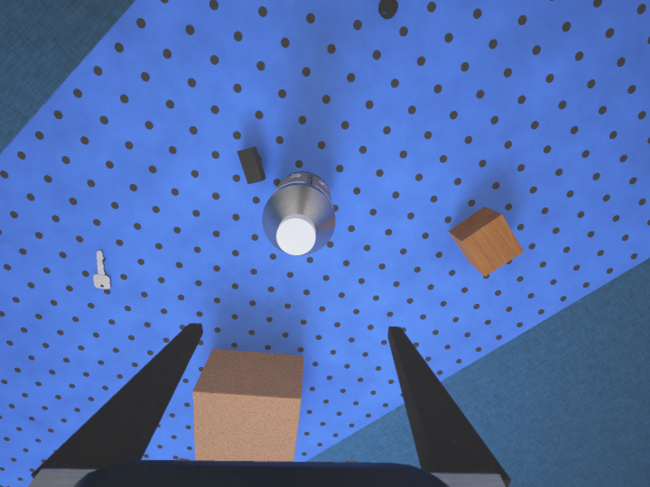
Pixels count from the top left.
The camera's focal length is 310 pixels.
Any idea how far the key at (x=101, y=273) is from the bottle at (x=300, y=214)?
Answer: roughly 30.5 cm
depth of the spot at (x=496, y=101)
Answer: roughly 33.5 cm
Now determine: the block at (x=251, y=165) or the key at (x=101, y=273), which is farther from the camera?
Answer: the key
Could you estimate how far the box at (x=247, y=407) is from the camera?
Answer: roughly 37.5 cm
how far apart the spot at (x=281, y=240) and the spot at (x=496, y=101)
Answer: roughly 28.6 cm
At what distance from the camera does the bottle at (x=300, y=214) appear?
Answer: roughly 24.6 cm
